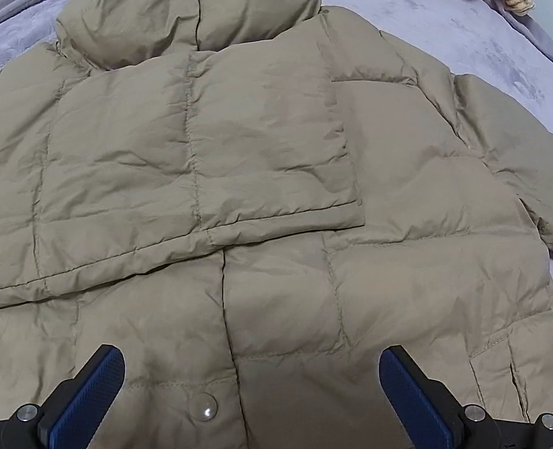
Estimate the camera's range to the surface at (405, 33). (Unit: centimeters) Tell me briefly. Around 27.8 centimetres.
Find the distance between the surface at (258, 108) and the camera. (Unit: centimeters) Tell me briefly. It's 17.8 centimetres away.
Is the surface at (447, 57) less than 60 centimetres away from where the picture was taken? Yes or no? Yes.
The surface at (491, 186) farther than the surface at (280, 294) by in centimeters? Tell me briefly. About 3.1 centimetres.
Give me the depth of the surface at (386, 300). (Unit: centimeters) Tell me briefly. Maybe 14.9 centimetres.
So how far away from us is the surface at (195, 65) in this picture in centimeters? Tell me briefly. Roughly 18.8 centimetres from the viewpoint.
